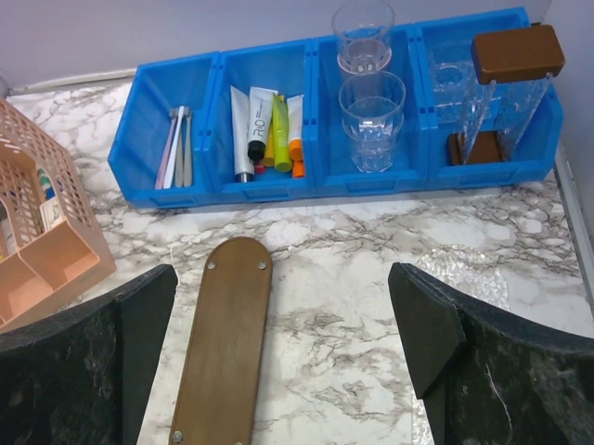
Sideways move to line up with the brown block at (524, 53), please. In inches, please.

9.6 inches right

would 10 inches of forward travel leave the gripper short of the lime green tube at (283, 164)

yes

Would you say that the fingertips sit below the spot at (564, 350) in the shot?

no

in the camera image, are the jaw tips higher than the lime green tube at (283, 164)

no

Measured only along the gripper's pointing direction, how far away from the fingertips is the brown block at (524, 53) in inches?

11.3 inches

